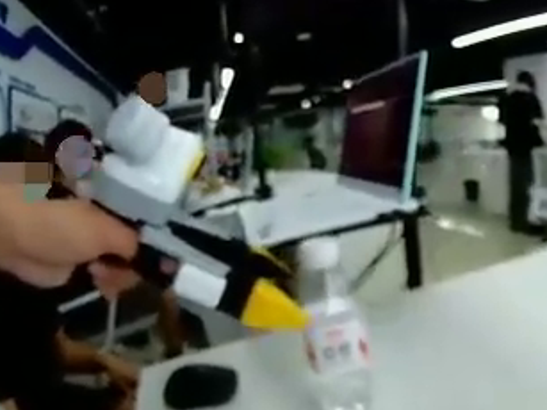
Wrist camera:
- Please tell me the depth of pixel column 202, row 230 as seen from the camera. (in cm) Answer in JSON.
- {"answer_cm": 31.5}
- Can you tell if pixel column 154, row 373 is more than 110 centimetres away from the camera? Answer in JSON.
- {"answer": false}
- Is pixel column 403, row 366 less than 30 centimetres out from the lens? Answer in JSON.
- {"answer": false}
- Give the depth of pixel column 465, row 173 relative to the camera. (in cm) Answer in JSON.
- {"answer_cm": 427.9}
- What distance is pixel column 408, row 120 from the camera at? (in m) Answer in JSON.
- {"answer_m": 0.540}
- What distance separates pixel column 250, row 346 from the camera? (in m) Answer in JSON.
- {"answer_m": 0.509}
